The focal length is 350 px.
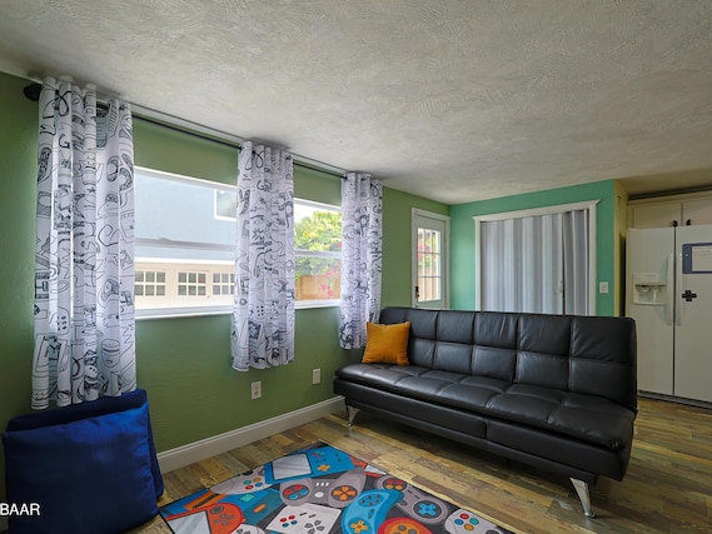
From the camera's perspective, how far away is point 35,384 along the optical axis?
166 cm

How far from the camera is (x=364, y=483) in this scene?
2.17 metres

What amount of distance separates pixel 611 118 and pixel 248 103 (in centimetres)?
225

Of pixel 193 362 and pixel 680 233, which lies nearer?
pixel 193 362

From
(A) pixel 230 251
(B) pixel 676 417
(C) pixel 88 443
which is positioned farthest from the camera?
(B) pixel 676 417

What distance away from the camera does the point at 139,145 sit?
7.10 feet

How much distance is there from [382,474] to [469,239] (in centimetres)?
337

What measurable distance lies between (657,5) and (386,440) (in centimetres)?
283

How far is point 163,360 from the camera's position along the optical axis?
87.6 inches

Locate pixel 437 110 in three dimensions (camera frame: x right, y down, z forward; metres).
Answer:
(0.49, -0.95, 2.18)

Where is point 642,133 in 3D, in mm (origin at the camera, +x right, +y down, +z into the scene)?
(1981, -930, 2563)

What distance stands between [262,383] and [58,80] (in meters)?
2.27

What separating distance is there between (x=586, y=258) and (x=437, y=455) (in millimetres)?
2784

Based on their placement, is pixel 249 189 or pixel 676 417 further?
pixel 676 417

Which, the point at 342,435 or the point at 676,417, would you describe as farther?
the point at 676,417

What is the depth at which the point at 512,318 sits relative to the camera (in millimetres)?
2920

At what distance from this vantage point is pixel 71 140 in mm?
1757

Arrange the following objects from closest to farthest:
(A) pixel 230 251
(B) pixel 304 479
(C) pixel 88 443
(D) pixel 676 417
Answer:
(C) pixel 88 443
(B) pixel 304 479
(A) pixel 230 251
(D) pixel 676 417

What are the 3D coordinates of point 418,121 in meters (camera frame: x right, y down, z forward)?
(0.40, -0.95, 2.35)

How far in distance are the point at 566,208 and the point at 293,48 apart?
3.63 m

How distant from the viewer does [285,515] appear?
187 centimetres

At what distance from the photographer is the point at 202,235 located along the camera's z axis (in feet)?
8.13

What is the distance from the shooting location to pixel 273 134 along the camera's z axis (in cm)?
252
